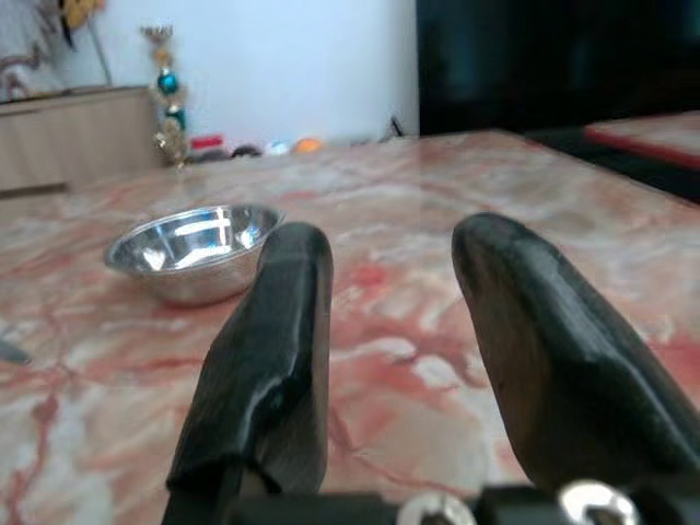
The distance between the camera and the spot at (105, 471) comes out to 191mm.
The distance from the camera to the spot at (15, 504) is 180mm.
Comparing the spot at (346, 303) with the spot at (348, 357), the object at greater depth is the spot at (346, 303).
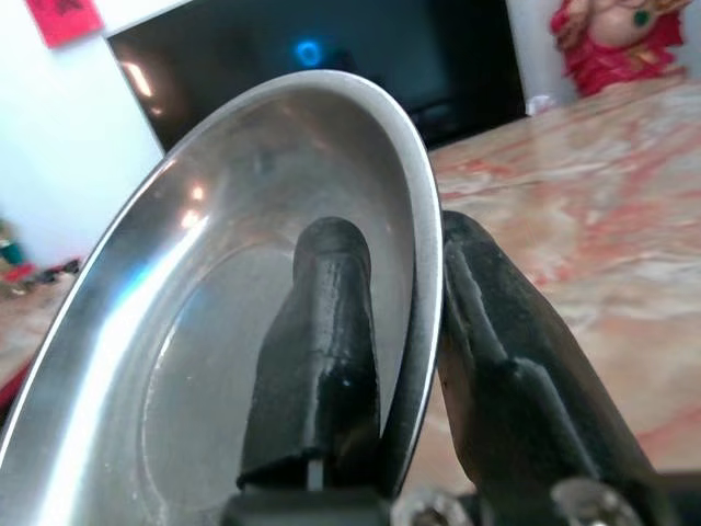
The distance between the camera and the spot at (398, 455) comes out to 64mm.
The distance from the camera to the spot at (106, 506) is 157mm.
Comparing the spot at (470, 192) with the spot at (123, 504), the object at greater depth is the spot at (470, 192).
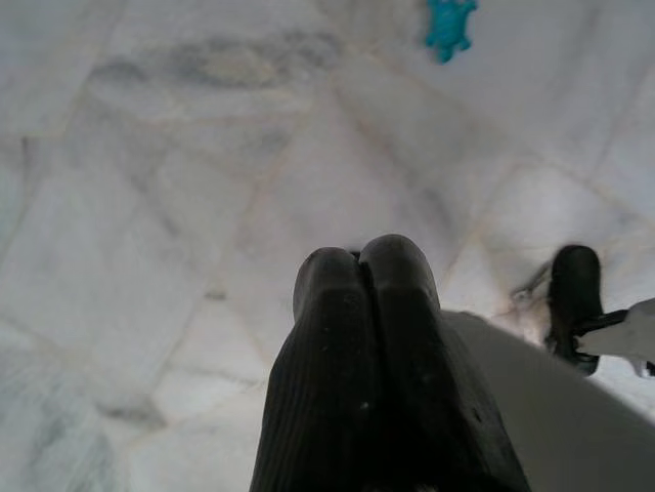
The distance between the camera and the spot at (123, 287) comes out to 647mm.
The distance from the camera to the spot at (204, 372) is 651mm.
